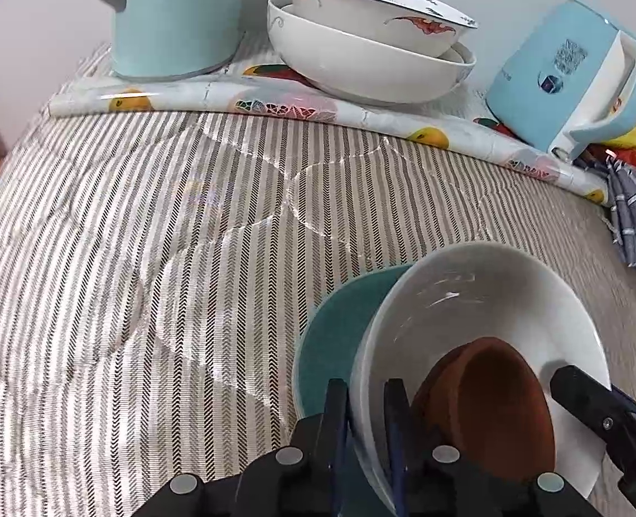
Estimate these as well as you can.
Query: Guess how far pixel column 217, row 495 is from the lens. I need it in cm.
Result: 6.3 centimeters
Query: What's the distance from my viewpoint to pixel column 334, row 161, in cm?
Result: 24.5 centimeters
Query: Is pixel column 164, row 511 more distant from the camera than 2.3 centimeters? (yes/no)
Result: Yes
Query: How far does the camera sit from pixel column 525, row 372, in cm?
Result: 11.5 centimeters
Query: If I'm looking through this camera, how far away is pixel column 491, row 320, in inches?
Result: 5.5 inches
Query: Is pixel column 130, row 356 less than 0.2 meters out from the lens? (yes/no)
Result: Yes
